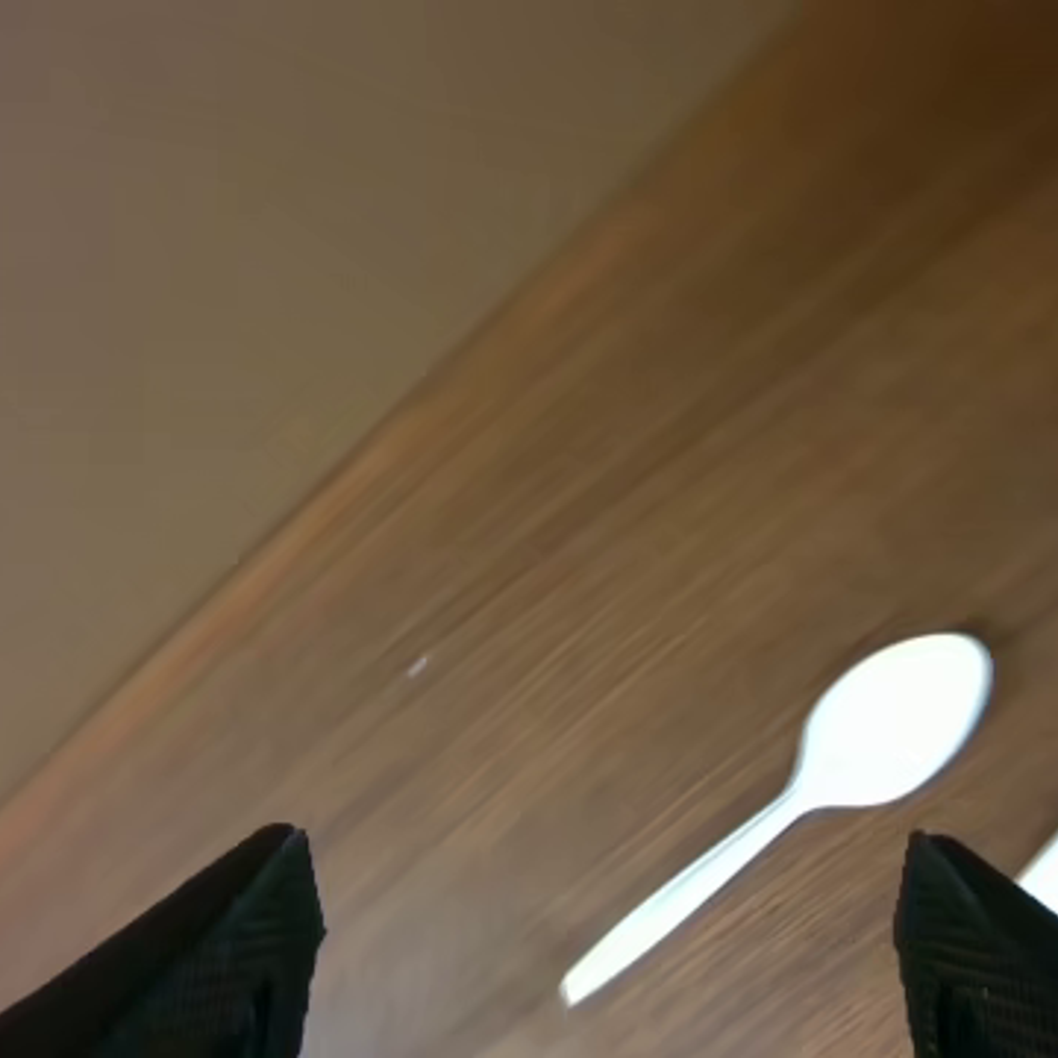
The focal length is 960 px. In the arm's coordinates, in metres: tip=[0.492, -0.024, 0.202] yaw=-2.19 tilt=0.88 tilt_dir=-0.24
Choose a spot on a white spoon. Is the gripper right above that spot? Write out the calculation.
White spoon: at (891, 718)
Going straight down, the gripper lands at: (907, 891)
Offset right in the image ≈ 0.001 m
Offset up in the image ≈ 0.049 m
Image right, in the arm's axes = (cos(yaw), sin(yaw)) = (cos(-2.19), sin(-2.19)) = (-0.580, -0.814)
Image up, in the arm's axes = (-sin(yaw), cos(yaw)) = (0.814, -0.580)
Move = offset right × image right + offset up × image up = 0.001 × (-0.580, -0.814) + 0.049 × (0.814, -0.580) = (0.039, -0.029) m
Target = tip + move = (0.492, -0.024) + (0.039, -0.029) = (0.531, -0.053) m
Distance to move = √(0.039² + (-0.029)²) = 0.049 m
Lined up (within 0.02 m)? 0.049 ≥ 0.02, so no
